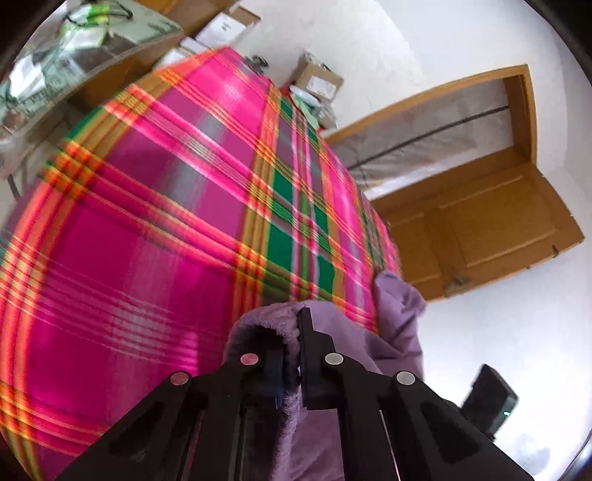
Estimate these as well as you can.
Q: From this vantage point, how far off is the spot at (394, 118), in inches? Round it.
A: About 50 inches from the camera.
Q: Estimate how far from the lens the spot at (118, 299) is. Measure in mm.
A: About 91 millimeters.
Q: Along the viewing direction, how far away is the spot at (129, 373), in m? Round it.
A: The camera is 0.08 meters from the spot at (129, 373).
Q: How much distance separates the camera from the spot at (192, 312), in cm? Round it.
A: 13 centimeters or so.
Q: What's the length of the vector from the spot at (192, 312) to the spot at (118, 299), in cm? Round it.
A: I'd say 5 centimeters.
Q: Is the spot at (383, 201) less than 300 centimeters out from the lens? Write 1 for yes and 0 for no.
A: 1
